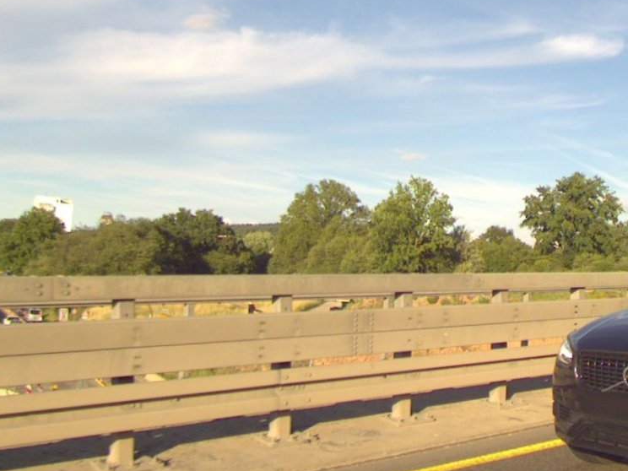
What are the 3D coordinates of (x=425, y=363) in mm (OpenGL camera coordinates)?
(1009, -1101, -7377)

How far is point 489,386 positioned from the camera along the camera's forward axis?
28.9ft

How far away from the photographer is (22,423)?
3962cm

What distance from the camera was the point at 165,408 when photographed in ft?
170

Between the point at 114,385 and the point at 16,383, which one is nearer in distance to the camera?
the point at 16,383

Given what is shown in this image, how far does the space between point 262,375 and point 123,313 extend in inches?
44.8

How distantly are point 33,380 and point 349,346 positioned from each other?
2.53 m

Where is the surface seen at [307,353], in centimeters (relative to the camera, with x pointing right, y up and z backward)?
(-4, -90, -664)

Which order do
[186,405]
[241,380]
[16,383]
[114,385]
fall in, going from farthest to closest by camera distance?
[186,405]
[241,380]
[114,385]
[16,383]

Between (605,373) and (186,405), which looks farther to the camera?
(186,405)

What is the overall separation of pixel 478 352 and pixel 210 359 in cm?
285

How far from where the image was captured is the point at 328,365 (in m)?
6.74

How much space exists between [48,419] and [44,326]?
144 feet

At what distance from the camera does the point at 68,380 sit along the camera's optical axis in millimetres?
5526

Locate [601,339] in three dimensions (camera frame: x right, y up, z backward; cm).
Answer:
(206, -72, -583)

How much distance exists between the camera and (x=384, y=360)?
7.13m

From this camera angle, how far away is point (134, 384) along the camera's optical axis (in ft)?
18.9

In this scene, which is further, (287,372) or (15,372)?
(287,372)

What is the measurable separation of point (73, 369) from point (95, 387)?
180mm

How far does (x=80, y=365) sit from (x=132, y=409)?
46803mm

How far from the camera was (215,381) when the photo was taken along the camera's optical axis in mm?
6135

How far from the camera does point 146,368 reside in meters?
5.86

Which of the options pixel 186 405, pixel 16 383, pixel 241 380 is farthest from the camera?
pixel 186 405
